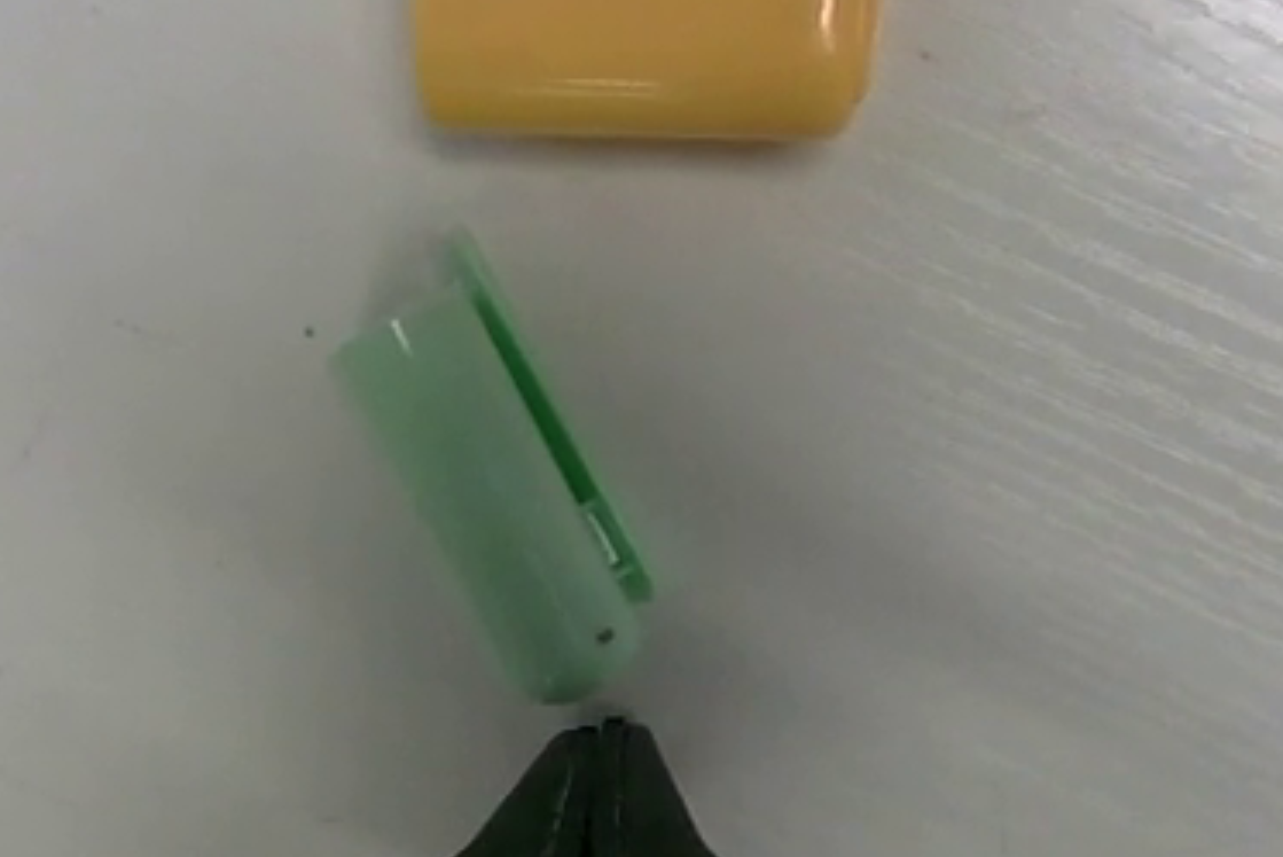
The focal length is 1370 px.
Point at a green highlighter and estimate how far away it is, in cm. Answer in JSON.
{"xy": [441, 376], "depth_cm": 13.0}
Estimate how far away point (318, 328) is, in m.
0.144
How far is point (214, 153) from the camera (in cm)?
14.0
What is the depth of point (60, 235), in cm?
14.6
